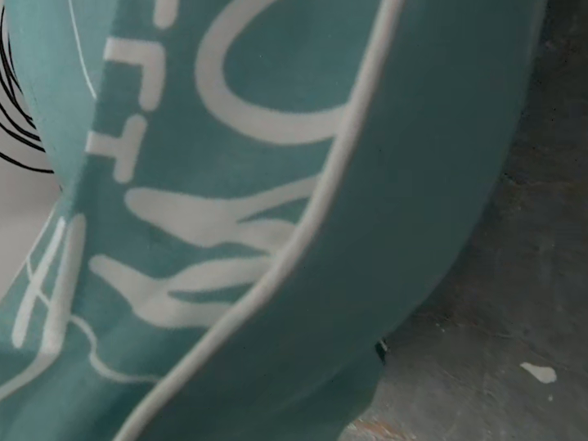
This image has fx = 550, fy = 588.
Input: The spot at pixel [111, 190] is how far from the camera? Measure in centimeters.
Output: The depth is 8.2 centimeters.
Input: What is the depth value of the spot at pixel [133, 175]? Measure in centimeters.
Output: 8.2 centimeters, roughly.
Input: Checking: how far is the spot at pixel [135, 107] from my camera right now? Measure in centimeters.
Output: Estimated at 7.9 centimeters.
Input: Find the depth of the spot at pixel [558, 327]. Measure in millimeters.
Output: I'd estimate 239 millimeters.
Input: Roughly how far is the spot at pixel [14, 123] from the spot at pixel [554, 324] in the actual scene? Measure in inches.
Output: Close to 22.1 inches.
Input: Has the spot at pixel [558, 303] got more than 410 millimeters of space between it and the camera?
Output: No.
